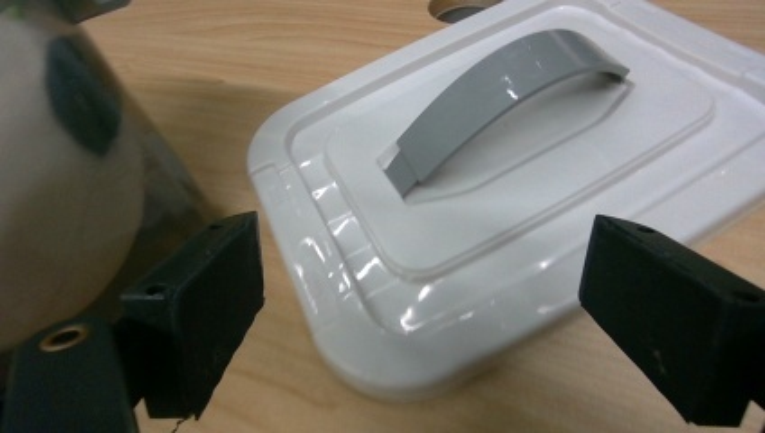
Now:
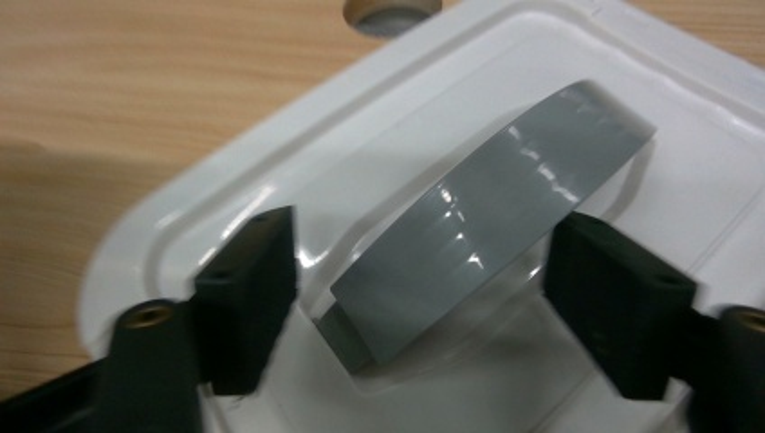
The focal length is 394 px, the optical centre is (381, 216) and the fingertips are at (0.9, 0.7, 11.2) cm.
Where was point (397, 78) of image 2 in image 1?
[459, 46]
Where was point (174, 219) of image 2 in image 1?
[304, 115]
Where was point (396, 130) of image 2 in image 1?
[452, 73]
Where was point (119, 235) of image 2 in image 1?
[271, 121]
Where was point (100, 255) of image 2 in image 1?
[260, 131]
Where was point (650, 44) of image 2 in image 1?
[654, 26]
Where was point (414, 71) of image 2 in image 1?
[472, 42]
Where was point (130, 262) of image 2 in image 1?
[278, 135]
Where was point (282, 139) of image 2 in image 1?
[375, 76]
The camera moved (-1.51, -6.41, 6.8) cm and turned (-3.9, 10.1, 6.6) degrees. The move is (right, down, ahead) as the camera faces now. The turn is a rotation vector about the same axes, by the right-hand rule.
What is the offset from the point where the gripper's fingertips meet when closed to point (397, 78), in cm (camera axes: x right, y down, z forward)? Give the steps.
Same point in image 1: (459, 46)
Lens distortion: small
Corrected for the turn = (459, 46) rotated by (3.9, -10.1, -6.6) degrees = (368, 12)
Disparity in y = 12 - 78 = -66 px
Pixels from centre = 12 - 216 = -204 px
Depth = (focal length · move down - pixels from centre · move ahead) / disparity = (394 · (-6.41) - (-204) · 6.8) / (-66) = (-2525.54 - (-1387.2)) / (-66) = -1138.34 / (-66) = 17.2 cm
Right of the camera = (x - centre x) · depth / focal length = (397 - 381) · 17.2 / 394 = 0.7 cm
Down from the camera = (y - centre y) · depth / focal length = (78 - 216) · 17.2 / 394 = -6.0 cm
From the fingertips = (right, down, depth) - fingertips = (0.7, -6.0, 17.2) - (0.9, 0.7, 11.2) = (-0.2, -6.7, 6.0) cm
Between the fingers? no
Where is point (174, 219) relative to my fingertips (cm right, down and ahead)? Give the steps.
Same point in image 1: (304, 115)
Lens distortion: small
Corrected for the turn = (304, 115) rotated by (3.9, -10.1, -6.6) degrees = (212, 94)
Disparity in y = 94 - 219 = -125 px
Pixels from centre = 94 - 216 = -122 px
Depth = (focal length · move down - pixels from centre · move ahead) / disparity = (394 · (-6.41) - (-122) · 6.8) / (-125) = (-2525.54 - (-829.6)) / (-125) = -1695.94 / (-125) = 13.6 cm
Right of the camera = (x - centre x) · depth / focal length = (174 - 381) · 13.6 / 394 = -7.1 cm
Down from the camera = (y - centre y) · depth / focal length = (219 - 216) · 13.6 / 394 = 0.1 cm
From the fingertips = (right, down, depth) - fingertips = (-7.1, 0.1, 13.6) - (0.9, 0.7, 11.2) = (-8.0, -0.6, 2.4) cm
Between the fingers? no
